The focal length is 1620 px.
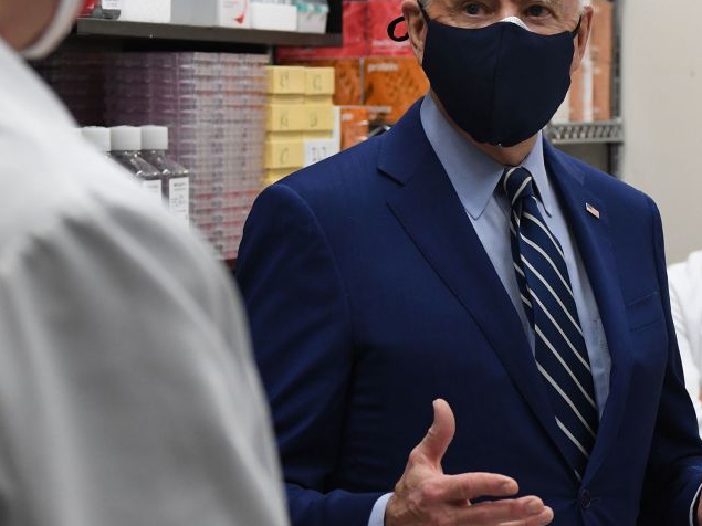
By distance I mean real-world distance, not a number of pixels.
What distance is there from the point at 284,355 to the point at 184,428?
107cm

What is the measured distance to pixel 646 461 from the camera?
207cm

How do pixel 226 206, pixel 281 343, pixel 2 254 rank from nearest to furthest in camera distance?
1. pixel 2 254
2. pixel 281 343
3. pixel 226 206

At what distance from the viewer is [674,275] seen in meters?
3.16

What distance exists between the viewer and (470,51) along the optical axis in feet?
6.77

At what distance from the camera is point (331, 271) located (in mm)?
1893

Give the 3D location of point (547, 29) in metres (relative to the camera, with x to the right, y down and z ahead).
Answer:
(0.26, -0.31, 2.11)

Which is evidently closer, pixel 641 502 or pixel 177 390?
pixel 177 390

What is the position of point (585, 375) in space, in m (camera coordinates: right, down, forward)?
(0.29, 0.14, 1.99)

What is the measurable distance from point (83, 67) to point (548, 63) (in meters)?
1.27

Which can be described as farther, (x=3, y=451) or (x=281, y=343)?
(x=281, y=343)

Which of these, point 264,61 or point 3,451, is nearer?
point 3,451

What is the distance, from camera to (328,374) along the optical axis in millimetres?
1871

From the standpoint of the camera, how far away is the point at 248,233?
6.51 feet

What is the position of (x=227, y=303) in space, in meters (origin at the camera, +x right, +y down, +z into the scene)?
(-0.07, 0.02, 0.89)

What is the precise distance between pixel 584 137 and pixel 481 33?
2227 mm

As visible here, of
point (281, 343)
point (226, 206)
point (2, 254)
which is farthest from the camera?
point (226, 206)

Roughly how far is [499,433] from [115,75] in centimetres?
143

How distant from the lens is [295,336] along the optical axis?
1.89 m

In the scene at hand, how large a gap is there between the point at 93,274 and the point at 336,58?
282 centimetres

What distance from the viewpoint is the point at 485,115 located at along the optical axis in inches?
80.3

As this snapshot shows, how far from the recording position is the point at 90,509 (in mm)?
817

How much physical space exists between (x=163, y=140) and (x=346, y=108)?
0.67 m
